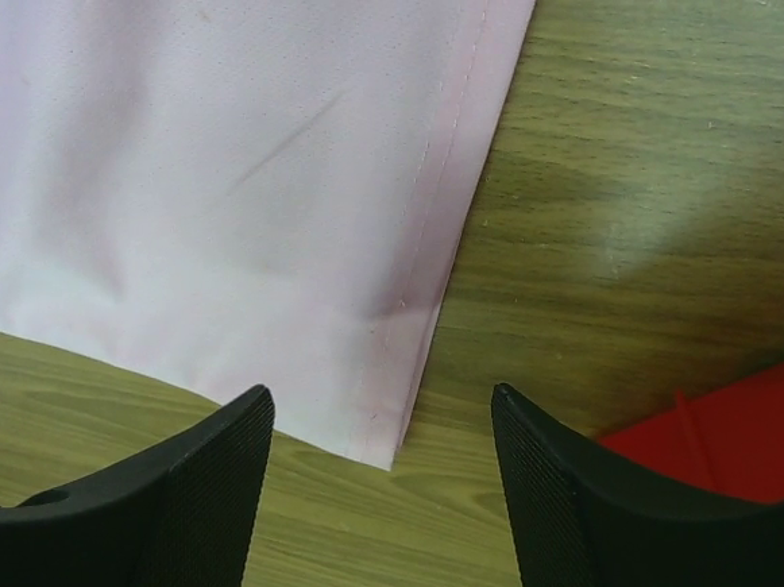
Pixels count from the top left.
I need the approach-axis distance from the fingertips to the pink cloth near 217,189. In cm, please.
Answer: 6.8 cm forward.
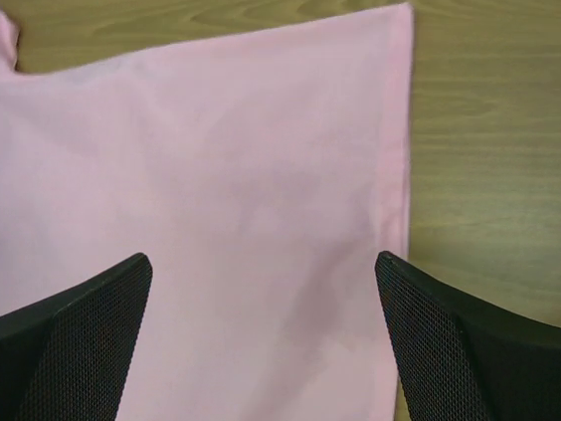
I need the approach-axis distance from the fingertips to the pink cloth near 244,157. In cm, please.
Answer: 14.6 cm forward.
